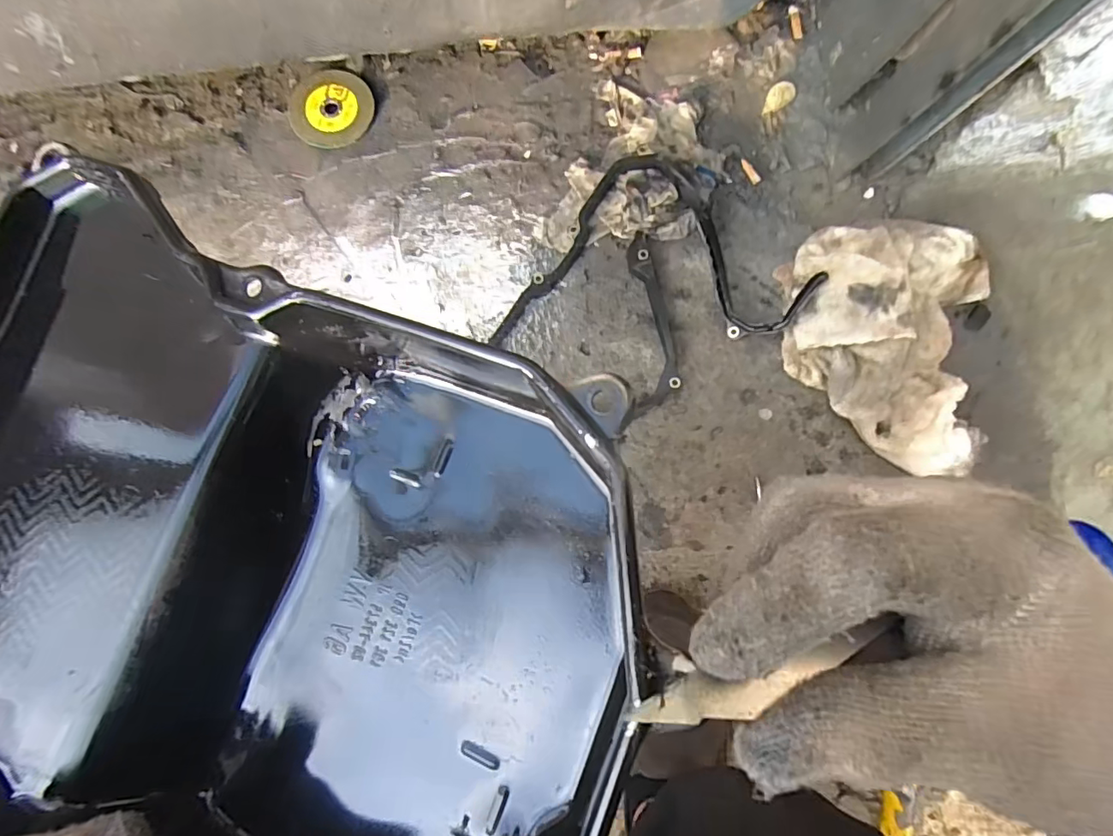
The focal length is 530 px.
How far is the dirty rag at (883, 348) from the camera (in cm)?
51.0
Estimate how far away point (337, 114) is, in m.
0.616
